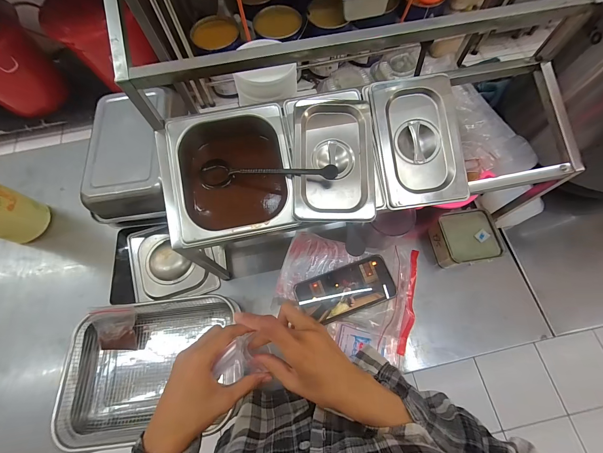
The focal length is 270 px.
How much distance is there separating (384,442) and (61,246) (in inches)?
30.72

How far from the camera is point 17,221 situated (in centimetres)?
55.3

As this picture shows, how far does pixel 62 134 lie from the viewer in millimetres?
1889

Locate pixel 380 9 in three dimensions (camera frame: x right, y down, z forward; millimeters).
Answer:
(446, -1226, 1511)

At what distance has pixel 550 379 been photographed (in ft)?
3.843

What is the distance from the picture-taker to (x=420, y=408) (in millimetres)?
300

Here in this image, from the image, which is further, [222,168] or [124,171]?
[124,171]

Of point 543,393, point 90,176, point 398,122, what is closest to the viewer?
point 398,122

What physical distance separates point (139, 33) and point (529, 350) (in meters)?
2.397

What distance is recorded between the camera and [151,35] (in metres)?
1.295

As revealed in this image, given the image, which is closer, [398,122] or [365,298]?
[398,122]

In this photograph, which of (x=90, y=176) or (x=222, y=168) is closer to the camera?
(x=222, y=168)

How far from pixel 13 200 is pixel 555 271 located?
5.572 feet

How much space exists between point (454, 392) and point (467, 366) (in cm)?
13.3

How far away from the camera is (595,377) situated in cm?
123.7

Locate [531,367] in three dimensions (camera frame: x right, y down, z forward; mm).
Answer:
(1043, 638, 1213)

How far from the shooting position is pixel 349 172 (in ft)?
1.189

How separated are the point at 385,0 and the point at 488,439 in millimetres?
1930

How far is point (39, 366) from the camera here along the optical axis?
52.5 centimetres

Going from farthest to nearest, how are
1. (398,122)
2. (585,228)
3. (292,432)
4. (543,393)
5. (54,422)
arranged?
(543,393), (585,228), (54,422), (398,122), (292,432)

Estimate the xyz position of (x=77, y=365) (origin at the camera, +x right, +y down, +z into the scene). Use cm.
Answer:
(-40.5, 25.1, 48.3)

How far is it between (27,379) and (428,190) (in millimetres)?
794

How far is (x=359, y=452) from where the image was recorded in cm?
23.6
